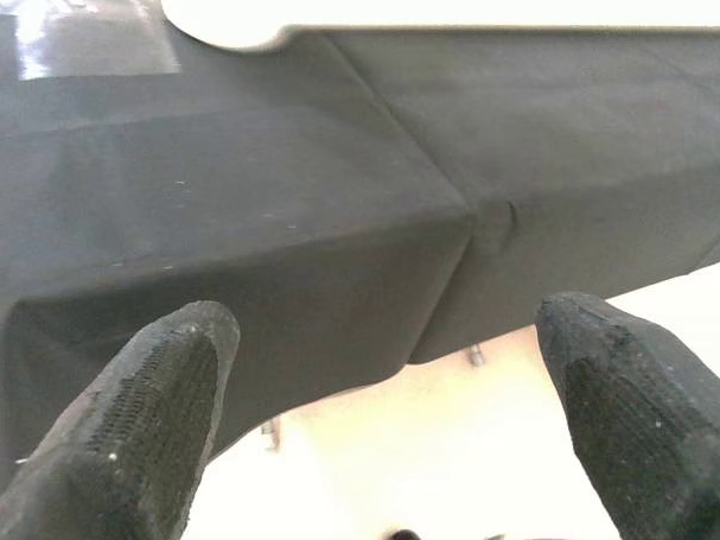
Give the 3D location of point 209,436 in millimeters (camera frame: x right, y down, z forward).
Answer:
(-26, 29, 83)

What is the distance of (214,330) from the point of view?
8.5 centimetres

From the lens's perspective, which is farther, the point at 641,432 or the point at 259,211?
the point at 259,211

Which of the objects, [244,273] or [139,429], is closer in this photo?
[139,429]

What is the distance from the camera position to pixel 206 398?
0.080m

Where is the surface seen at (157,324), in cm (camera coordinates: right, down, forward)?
(-3.6, 1.0, 8.4)

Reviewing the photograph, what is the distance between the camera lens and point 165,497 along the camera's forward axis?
2.61 inches

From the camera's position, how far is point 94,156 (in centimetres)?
21.9

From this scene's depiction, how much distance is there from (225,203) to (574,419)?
0.592 feet

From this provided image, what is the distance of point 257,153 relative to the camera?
0.247 metres

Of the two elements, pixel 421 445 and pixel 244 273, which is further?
pixel 421 445

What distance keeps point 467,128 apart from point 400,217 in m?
0.097

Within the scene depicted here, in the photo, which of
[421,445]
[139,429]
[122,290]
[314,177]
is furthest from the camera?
[421,445]

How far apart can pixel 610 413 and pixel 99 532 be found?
0.232 feet

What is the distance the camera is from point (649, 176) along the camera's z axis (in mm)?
321

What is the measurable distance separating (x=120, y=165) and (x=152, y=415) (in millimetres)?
190

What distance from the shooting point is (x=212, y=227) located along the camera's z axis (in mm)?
212

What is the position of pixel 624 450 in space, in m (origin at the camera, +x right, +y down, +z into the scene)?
(0.038, 0.026, 0.069)

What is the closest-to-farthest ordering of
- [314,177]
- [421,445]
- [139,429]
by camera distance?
1. [139,429]
2. [314,177]
3. [421,445]

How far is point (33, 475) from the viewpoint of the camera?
2.17 inches

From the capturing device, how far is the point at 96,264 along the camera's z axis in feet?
0.610

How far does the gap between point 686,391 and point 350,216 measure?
0.611 feet

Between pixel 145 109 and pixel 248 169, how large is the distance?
0.065m
